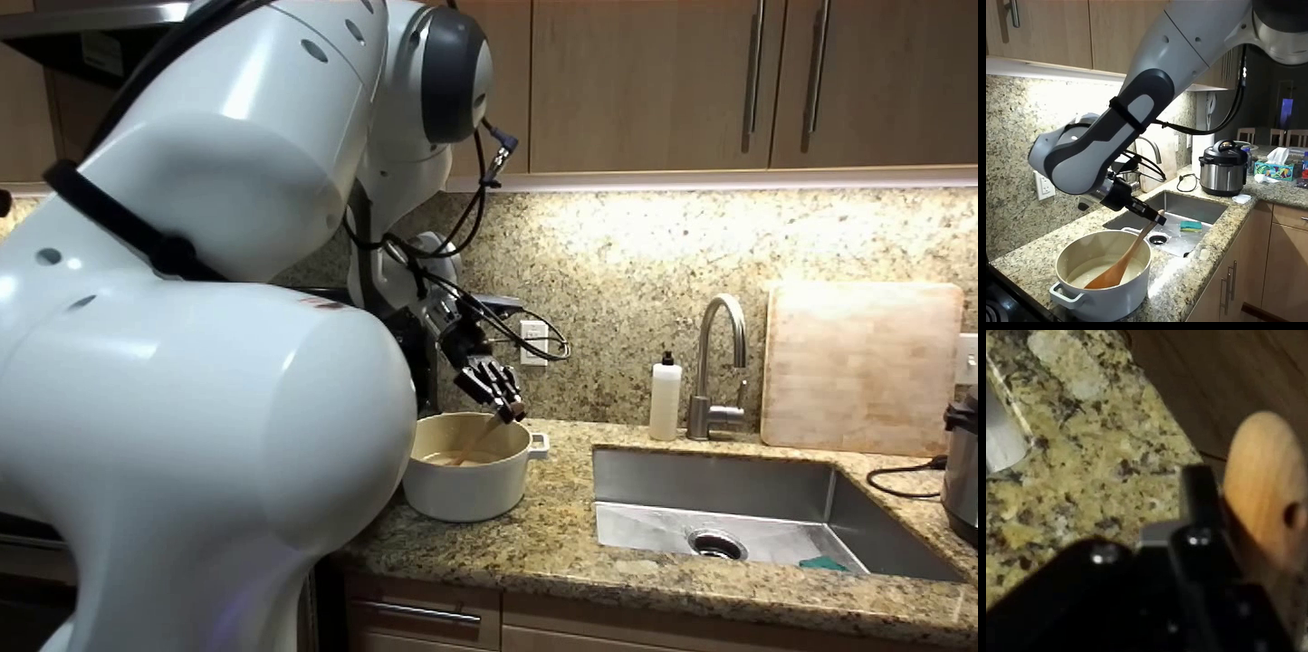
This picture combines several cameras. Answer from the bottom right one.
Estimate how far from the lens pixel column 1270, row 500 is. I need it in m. approx. 0.149 m
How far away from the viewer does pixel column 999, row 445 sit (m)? approx. 0.466 m
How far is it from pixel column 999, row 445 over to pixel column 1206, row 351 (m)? approx. 1.169 m
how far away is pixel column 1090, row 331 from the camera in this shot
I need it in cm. approx. 43.1 cm
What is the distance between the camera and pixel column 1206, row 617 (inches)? approx. 3.8 in
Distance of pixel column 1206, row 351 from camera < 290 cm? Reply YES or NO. YES
